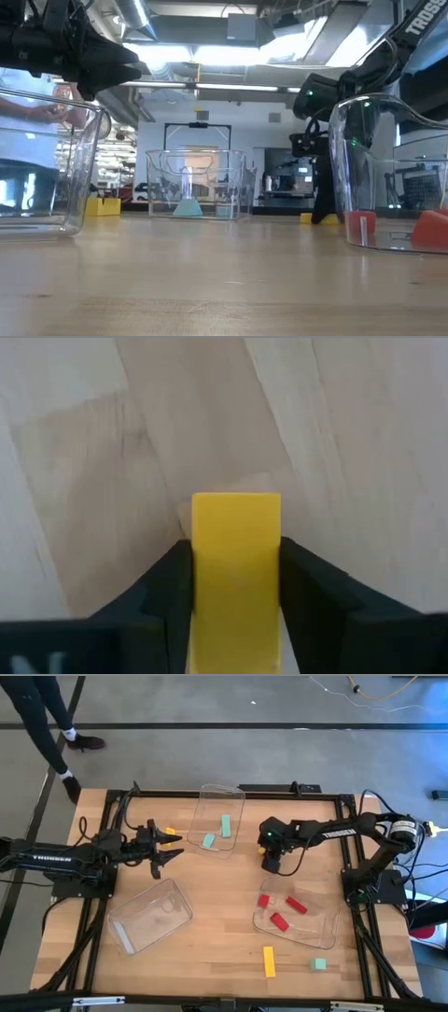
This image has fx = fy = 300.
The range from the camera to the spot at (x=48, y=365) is 10.3 cm.
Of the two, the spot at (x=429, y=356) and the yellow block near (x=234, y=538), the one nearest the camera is the yellow block near (x=234, y=538).
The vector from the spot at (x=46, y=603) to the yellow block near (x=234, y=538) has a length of 6.9 cm.
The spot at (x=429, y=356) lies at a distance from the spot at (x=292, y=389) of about 5.5 cm.
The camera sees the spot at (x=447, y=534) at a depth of 11.6 cm.
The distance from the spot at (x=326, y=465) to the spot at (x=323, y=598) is 5.9 cm.
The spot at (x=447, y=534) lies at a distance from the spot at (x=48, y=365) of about 15.9 cm.
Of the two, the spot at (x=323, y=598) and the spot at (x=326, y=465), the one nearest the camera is the spot at (x=323, y=598).
